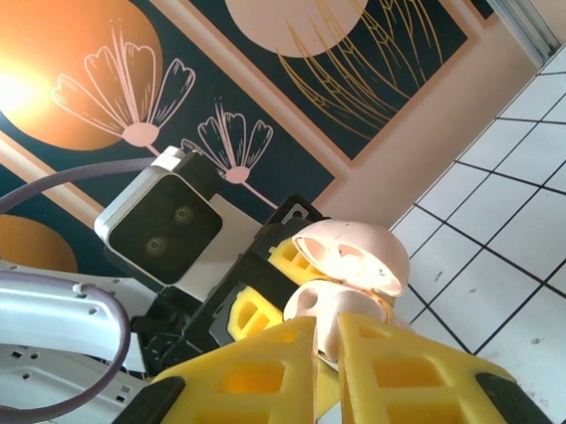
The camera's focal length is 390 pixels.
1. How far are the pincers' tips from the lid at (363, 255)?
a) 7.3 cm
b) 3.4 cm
b
